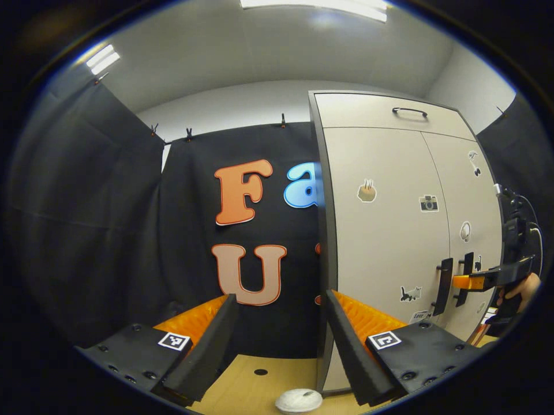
The surface at [192, 270] or the surface at [213, 118]: which one is farther away from the camera?
surface at [213, 118]
Which of these is closer to the viewer: the surface at [337, 208] or the surface at [153, 294]?
surface at [337, 208]
Estimate how far the surface at [213, 118] lies from the surface at [294, 293] in the physical scene. I need it in m.
1.926
Using depth, how far is the surface at [195, 163] from the surface at [337, 208] in m?
0.856
What depth does the camera see the surface at [294, 293] at in m?
0.721
Tell me how far it is between the surface at [153, 294] and the surface at [251, 306]. I need it in m.
0.442
Work out which of the surface at [195, 163] and the surface at [251, 306] is closer to the camera.
surface at [251, 306]
